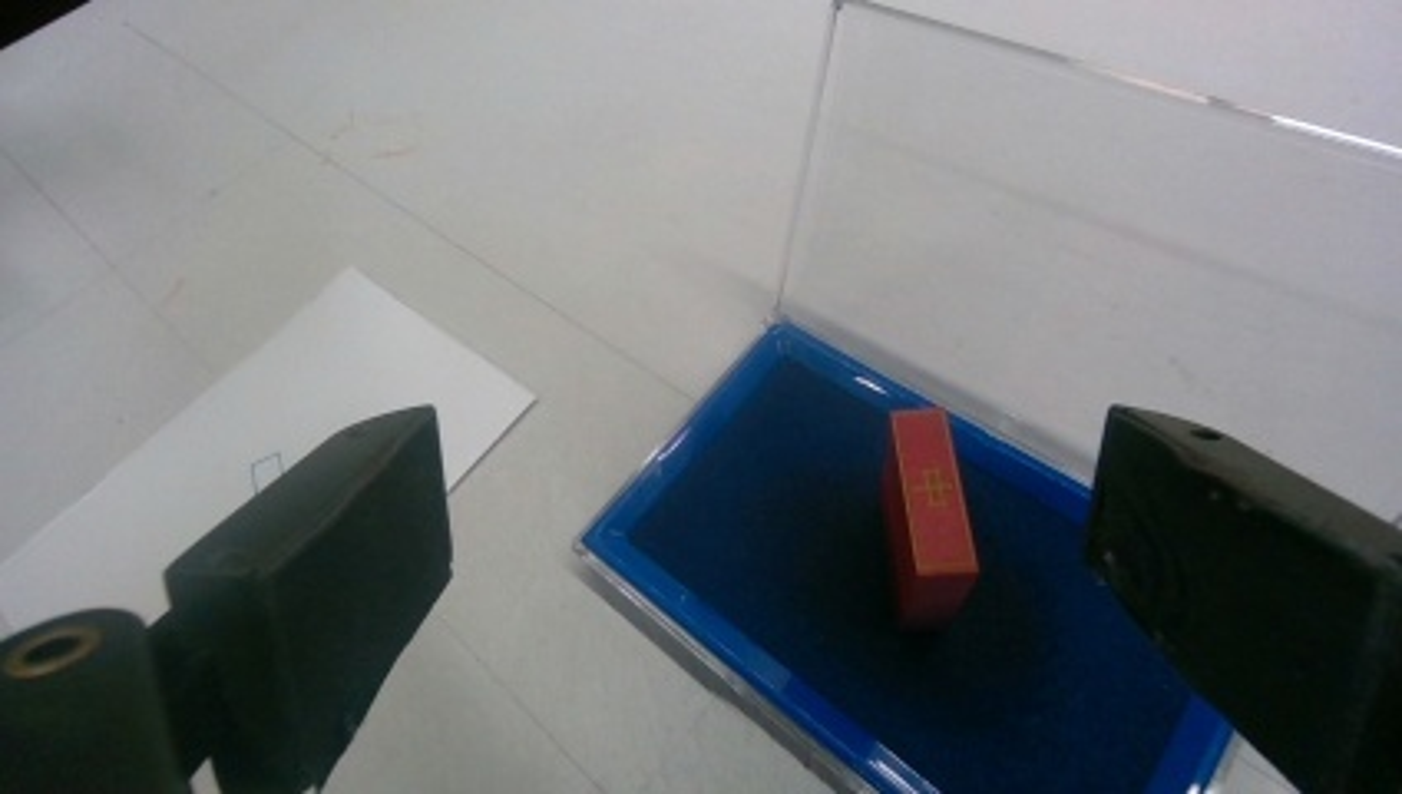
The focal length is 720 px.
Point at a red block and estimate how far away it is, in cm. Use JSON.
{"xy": [930, 514], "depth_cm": 12.4}
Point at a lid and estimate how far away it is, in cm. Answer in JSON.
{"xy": [1059, 282], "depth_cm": 21.4}
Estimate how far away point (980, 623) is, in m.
0.155
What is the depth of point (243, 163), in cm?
31.9
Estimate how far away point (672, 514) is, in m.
0.179
